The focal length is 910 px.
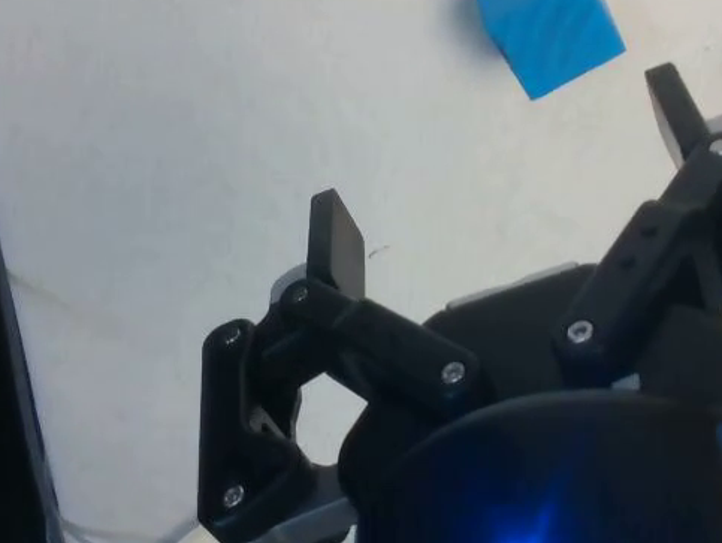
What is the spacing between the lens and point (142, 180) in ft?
1.764

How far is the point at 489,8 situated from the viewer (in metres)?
0.420

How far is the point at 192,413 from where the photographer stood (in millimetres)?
681

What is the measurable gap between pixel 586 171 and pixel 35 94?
31.0 centimetres

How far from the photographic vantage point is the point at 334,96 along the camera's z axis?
0.497 meters

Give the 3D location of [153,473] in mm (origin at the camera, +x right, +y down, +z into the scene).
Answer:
(-165, 161, 731)

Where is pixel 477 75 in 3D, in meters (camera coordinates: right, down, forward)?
(0.062, -0.105, 0.486)

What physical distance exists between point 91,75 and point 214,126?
69 millimetres

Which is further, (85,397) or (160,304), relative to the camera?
(85,397)

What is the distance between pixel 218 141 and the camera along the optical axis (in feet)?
1.702

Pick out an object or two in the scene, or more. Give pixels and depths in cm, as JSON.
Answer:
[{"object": "cube", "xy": [550, 12], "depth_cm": 40.7}]

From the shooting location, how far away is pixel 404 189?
21.14 inches

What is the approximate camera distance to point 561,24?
410mm

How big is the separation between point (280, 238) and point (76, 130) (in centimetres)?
13.3

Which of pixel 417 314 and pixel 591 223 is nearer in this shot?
pixel 591 223

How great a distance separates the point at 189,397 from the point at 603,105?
1.182ft

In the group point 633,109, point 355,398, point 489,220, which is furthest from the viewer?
point 355,398

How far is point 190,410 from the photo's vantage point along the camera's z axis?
0.680 metres
